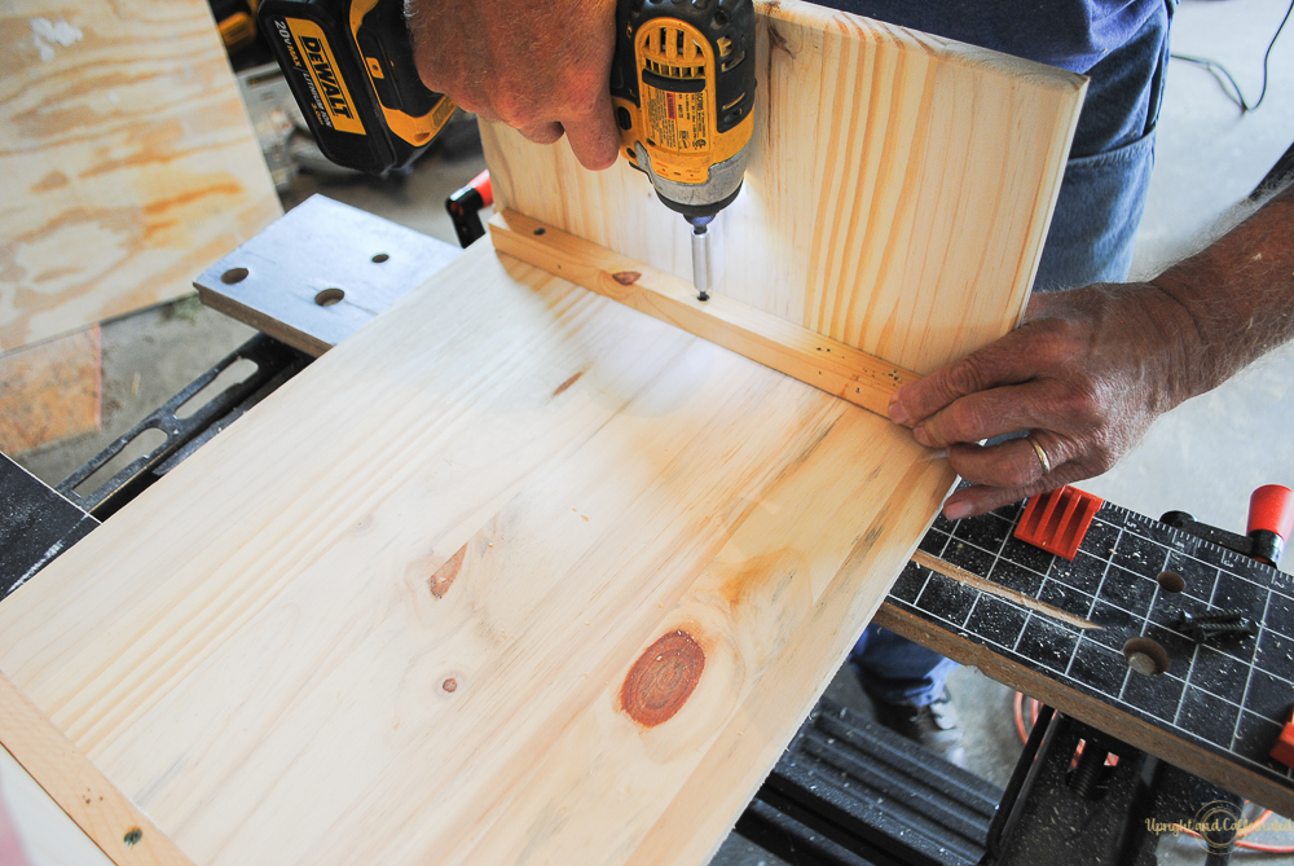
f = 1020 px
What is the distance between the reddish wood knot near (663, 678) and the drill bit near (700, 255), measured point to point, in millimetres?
About 250 millimetres apart.

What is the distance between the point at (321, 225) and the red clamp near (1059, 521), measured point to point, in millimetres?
About 608 millimetres apart.

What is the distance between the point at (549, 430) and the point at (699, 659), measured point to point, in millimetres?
About 164 millimetres apart.

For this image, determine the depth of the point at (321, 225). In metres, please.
I'd estimate 0.841 metres.

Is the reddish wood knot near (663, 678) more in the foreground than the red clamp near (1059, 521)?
yes

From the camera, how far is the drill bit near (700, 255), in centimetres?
I'd say 59.3 centimetres.

